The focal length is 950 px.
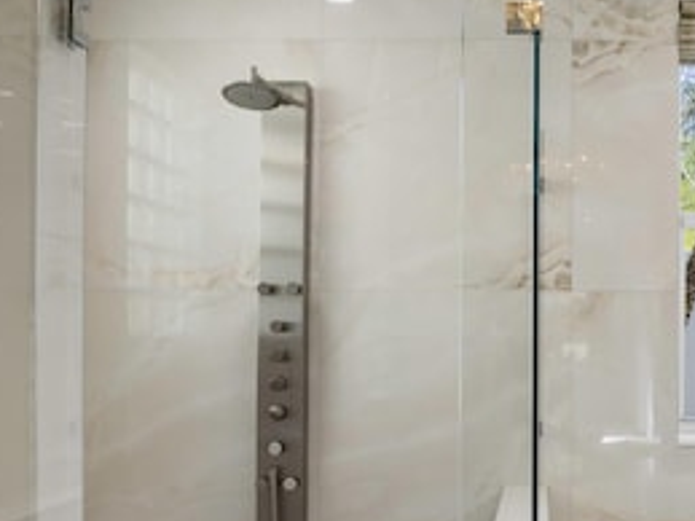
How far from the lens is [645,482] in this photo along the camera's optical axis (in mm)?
2958

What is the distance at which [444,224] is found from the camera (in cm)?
307

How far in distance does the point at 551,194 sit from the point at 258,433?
1.21 metres

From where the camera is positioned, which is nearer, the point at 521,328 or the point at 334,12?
the point at 521,328

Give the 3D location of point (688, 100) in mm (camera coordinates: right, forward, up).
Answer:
(1171, 3189, 556)

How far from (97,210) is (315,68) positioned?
0.83 m

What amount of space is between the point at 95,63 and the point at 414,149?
1044mm

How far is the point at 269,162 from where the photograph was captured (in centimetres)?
310

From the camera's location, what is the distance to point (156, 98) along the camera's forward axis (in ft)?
10.7

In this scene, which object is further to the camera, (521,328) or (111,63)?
(111,63)

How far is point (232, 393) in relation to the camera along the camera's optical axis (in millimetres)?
3123

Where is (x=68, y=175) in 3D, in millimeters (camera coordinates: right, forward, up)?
(-376, 1451, 112)

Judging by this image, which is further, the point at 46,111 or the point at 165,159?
the point at 165,159

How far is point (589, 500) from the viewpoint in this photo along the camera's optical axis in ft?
9.82

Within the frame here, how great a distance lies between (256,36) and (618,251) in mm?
1348

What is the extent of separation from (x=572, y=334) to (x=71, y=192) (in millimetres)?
1958

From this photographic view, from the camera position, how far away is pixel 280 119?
310 centimetres

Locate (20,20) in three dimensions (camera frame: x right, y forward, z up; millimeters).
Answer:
(-375, 1265, 279)

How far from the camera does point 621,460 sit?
298 centimetres

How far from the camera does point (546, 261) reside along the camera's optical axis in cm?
307
